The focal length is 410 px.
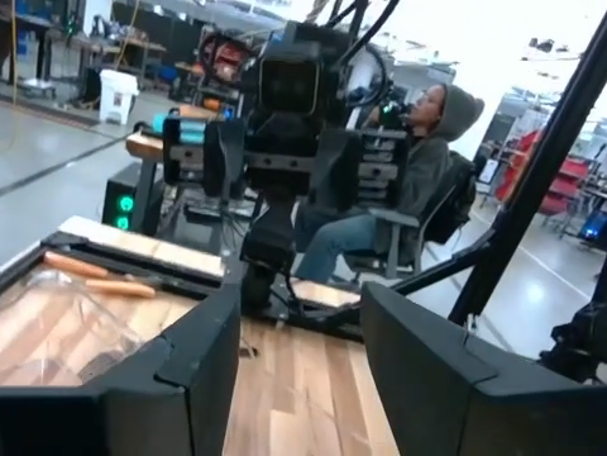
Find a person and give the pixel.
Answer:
(415, 165)

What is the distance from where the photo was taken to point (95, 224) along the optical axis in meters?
0.815

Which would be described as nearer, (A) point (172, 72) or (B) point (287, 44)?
(B) point (287, 44)

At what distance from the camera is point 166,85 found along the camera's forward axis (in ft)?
16.779

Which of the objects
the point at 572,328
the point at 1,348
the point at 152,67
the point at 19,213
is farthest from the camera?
the point at 152,67

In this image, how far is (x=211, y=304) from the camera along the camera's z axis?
8.8 centimetres

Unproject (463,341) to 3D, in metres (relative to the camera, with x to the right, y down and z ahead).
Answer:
(0.028, 0.020, 0.074)

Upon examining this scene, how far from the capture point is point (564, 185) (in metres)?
5.747

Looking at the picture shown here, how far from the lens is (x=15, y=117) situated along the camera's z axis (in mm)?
4431

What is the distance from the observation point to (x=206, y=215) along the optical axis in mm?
2667

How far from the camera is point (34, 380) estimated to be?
442 mm

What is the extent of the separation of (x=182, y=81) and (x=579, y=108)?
5.173m

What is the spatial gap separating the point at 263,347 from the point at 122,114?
17.044 ft

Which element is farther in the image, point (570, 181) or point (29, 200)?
point (570, 181)

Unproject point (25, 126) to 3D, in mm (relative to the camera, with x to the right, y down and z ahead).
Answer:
(-3075, -1131, 4257)

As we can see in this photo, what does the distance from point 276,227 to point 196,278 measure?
202 millimetres

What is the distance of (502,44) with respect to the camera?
496.8 centimetres
